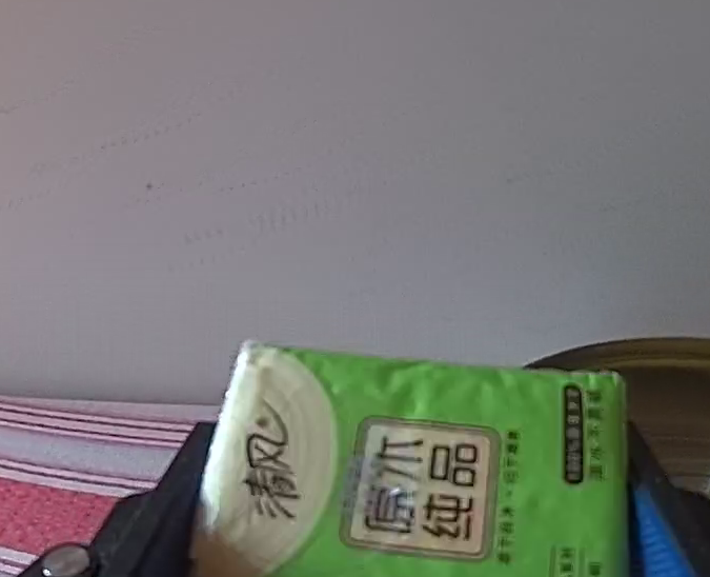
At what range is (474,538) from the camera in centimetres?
9.0

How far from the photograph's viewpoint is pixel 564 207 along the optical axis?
1.169 ft

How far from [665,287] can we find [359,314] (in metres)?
0.193

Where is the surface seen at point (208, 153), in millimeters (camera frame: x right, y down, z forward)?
(-83, -75, 353)

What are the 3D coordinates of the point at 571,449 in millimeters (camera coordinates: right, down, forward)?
(34, 26, 96)

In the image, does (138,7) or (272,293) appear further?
(272,293)

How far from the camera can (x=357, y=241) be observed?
0.369 metres

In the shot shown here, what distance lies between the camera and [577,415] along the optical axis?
9.9 centimetres

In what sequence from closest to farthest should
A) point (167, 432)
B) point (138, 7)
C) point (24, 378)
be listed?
1. point (138, 7)
2. point (167, 432)
3. point (24, 378)

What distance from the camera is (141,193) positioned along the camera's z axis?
1.190ft

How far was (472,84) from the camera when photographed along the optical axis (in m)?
0.333

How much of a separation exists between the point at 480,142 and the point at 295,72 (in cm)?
10.8

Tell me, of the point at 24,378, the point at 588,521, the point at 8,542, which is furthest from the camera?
the point at 24,378

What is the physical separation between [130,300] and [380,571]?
0.334 metres

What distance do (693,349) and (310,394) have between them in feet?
0.947

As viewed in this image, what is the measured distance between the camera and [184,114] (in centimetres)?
34.5

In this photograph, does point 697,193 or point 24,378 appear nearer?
point 697,193

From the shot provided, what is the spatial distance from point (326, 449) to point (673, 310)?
0.350m

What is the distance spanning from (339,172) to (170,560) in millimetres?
289

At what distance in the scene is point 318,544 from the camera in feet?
0.296

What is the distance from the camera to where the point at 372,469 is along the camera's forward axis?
96 millimetres

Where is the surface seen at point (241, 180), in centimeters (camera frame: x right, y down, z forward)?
(-6.5, -6.0, 35.8)

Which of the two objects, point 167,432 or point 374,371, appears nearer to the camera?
point 374,371
